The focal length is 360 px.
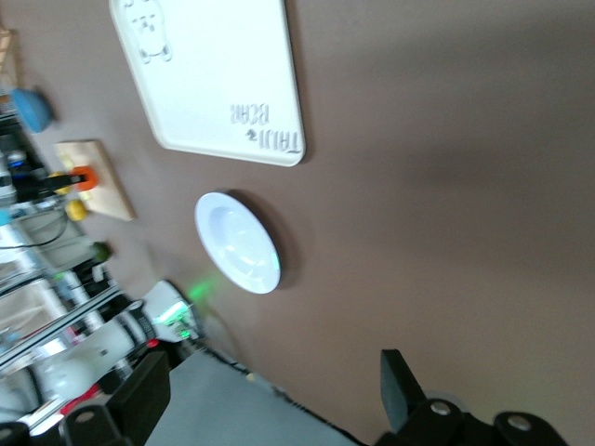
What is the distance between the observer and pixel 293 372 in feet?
2.850

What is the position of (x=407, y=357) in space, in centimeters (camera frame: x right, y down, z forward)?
(17.2, 21.2, 57.1)

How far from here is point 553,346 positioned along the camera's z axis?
1.315 ft

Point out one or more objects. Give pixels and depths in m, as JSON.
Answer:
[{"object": "pale plate", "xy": [238, 243], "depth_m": 0.720}, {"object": "cream bear tray", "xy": [214, 73], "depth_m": 0.536}]

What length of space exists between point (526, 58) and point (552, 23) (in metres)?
0.027

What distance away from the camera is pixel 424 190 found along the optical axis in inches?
16.23

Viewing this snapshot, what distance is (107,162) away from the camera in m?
0.972

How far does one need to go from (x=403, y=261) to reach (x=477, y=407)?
0.255 meters

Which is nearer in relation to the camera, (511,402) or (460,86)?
(460,86)

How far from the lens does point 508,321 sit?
424 millimetres

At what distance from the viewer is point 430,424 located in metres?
0.097

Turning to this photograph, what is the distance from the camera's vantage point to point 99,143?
0.954 metres

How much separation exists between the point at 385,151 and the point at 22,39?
1066 millimetres

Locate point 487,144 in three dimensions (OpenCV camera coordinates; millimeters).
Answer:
(181, -77, 345)

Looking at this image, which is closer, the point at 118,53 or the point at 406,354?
the point at 406,354

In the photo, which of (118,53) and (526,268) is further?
(118,53)

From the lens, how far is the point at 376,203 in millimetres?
464

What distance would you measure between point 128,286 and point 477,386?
139.4 cm
